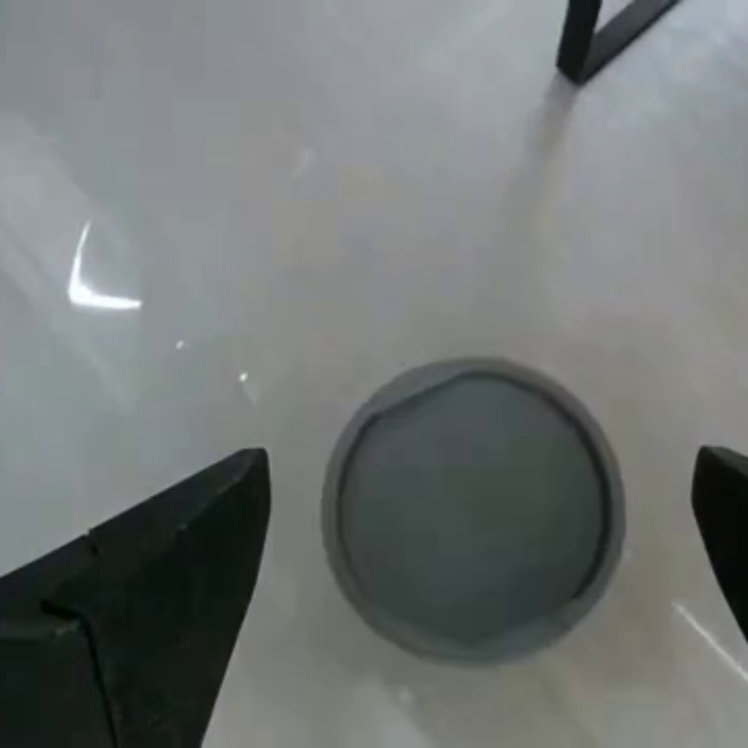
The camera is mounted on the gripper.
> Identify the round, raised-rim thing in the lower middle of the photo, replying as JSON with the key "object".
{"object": "a round gray item that looks like a shallow dish or lid"}
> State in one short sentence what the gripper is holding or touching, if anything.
The gripper doesn't appear to be holding or touching anything.
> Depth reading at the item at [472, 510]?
roughly 148 millimetres
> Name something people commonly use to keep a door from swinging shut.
A doorstop
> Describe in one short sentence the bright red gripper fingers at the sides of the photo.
The gripper fingers are black rather than bright red, and they taper toward their tips.
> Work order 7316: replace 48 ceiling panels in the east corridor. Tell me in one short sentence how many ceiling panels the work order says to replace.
The work order says to replace 48 ceiling panels.
